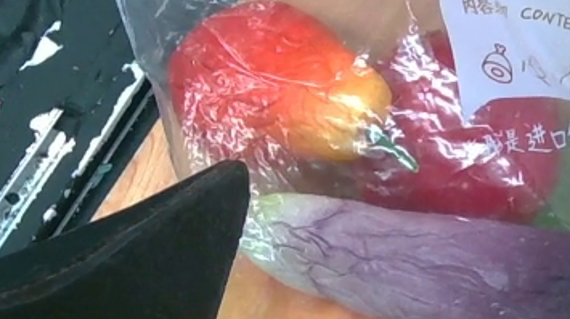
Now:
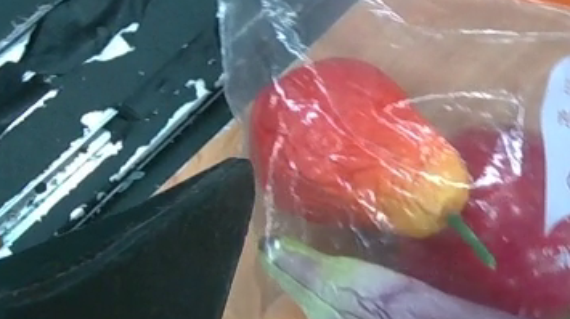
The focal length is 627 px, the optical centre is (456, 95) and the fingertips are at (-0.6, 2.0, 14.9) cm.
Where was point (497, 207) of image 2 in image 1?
[413, 110]
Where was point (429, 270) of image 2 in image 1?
[359, 187]
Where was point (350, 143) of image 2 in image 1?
[258, 81]
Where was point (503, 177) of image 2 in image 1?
[415, 78]
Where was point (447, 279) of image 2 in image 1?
[378, 193]
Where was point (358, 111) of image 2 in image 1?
[261, 48]
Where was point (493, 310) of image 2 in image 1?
[429, 214]
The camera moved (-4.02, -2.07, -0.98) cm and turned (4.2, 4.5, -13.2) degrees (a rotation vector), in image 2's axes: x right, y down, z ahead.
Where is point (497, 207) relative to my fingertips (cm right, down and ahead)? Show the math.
Match in image 1: (413, 110)
Lens distortion: small
Without the rotation = (413, 110) rotated by (-4.2, -4.5, 13.2) degrees = (356, 140)
Shift in x = 356 − 497 = -141 px
Pixels from centre = 356 − 456 = -100 px
Depth = (focal length × move right − pixels from centre × move ahead) ÷ shift = (627 × (-4.02) − (-100) × (-0.98)) ÷ (-141) = (-2520.54 − 98) ÷ (-141) = -2618.54 ÷ (-141) = 18.6 cm
Right of the camera = (x − centre x) × depth ÷ focal length = (497 − 456) × 18.6 ÷ 627 = 1.2 cm
Down from the camera = (y − centre y) × depth ÷ focal length = (207 − 95) × 18.6 ÷ 627 = 3.3 cm
Offset = (right, down, depth) − fingertips = (1.2, 3.3, 18.6) − (-0.6, 2.0, 14.9) = (1.8, 1.3, 3.7) cm
If I closed now, would that point be between the fingertips? no
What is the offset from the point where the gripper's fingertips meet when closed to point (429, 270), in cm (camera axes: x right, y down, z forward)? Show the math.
Match in image 1: (359, 187)
Lens distortion: small
Without the rotation = (359, 187) rotated by (-4.2, -4.5, 13.2) degrees = (282, 205)
Shift in x = 282 − 429 = -147 px
Pixels from centre = 282 − 456 = -174 px
Depth = (focal length × move right − pixels from centre × move ahead) ÷ shift = (627 × (-4.02) − (-174) × (-0.98)) ÷ (-147) = (-2520.54 − 170.52) ÷ (-147) = -2691.06 ÷ (-147) = 18.3 cm
Right of the camera = (x − centre x) × depth ÷ focal length = (429 − 456) × 18.3 ÷ 627 = -0.8 cm
Down from the camera = (y − centre y) × depth ÷ focal length = (270 − 95) × 18.3 ÷ 627 = 5.1 cm
Offset = (right, down, depth) − fingertips = (-0.8, 5.1, 18.3) − (-0.6, 2.0, 14.9) = (-0.2, 3.1, 3.4) cm
If I closed now, would that point be between the fingertips? no
